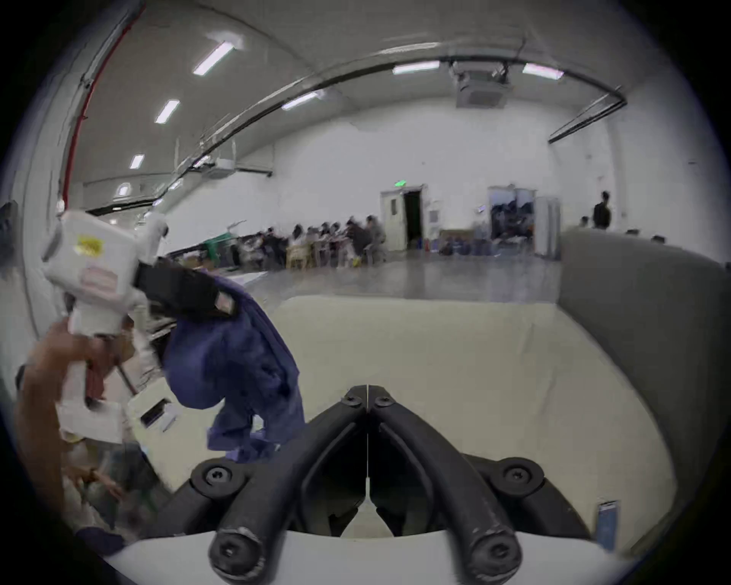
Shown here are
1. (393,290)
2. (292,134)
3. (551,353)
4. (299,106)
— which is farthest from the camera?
(292,134)

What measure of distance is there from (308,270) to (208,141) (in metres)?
5.962

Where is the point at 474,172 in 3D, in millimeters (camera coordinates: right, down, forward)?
(3413, -3765, 5543)

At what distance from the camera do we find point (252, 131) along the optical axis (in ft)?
19.516

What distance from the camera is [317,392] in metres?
0.674

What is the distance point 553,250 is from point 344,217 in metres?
6.941

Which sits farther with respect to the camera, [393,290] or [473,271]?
[473,271]

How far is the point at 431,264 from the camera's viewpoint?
206.61 inches

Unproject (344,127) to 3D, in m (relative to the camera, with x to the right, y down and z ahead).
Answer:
(-0.743, -5.926, 6.299)

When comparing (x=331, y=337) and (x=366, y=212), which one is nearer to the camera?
(x=331, y=337)

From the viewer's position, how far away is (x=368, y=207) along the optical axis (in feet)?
23.225

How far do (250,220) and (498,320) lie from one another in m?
10.554

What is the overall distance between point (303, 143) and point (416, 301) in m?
8.616

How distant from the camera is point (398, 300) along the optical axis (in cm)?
145.1

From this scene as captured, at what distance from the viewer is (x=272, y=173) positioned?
7822 millimetres

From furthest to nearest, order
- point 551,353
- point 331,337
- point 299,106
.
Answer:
point 299,106 → point 331,337 → point 551,353

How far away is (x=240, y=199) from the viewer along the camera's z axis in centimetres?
866.5

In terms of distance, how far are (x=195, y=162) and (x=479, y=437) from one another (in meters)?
8.005

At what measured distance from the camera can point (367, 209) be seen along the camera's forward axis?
7.098 meters

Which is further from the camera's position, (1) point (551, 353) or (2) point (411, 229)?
(2) point (411, 229)

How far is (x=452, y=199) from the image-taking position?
6.080m

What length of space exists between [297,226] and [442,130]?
5477mm

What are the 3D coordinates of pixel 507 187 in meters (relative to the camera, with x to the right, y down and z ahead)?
(4.470, -3.293, 5.331)
